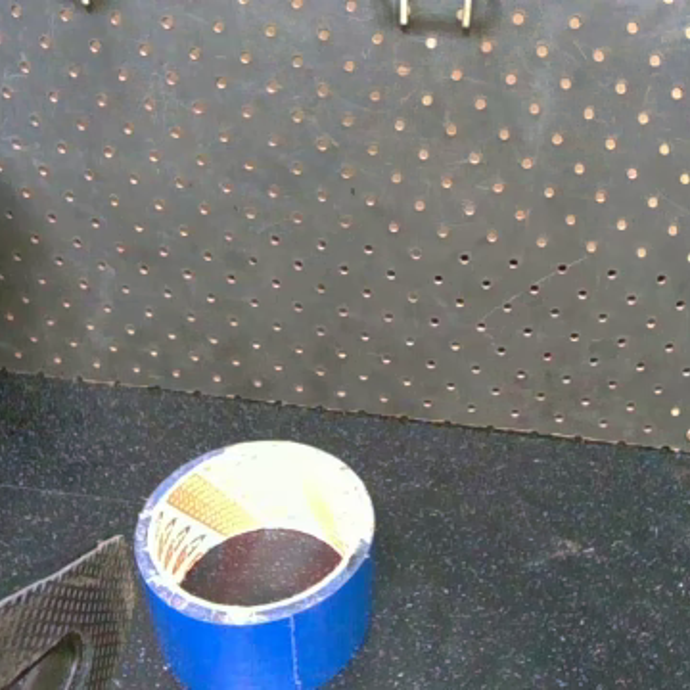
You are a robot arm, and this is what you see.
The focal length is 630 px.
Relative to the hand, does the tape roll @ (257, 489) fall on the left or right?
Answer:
Left
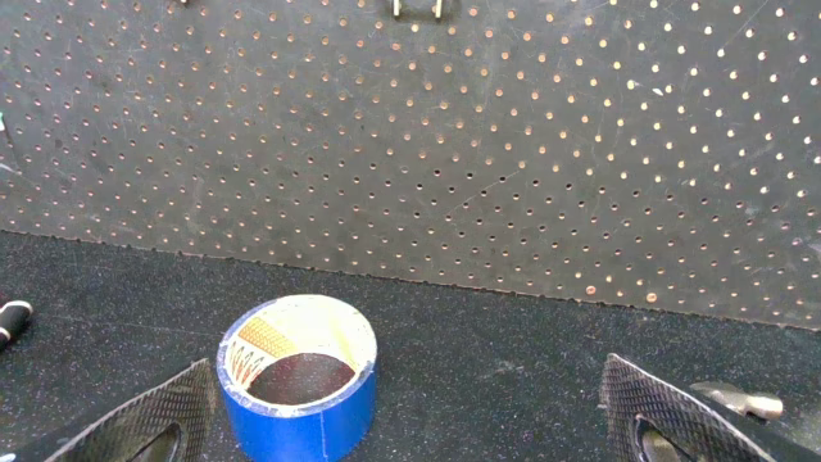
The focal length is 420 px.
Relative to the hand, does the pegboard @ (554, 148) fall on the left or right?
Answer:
Right
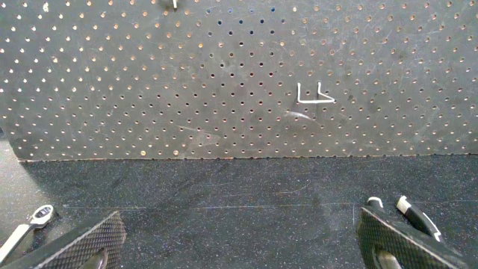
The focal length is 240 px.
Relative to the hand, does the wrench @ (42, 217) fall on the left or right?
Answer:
Left
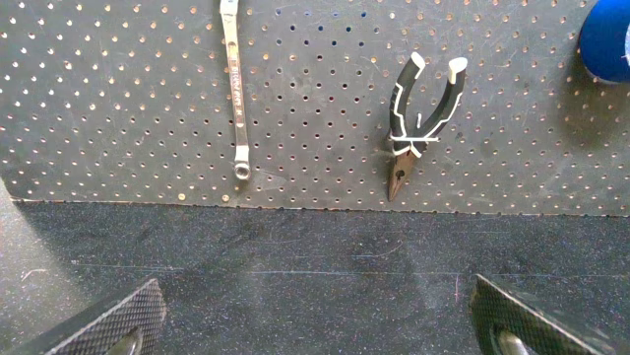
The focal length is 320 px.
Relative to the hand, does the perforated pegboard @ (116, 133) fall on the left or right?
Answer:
Left
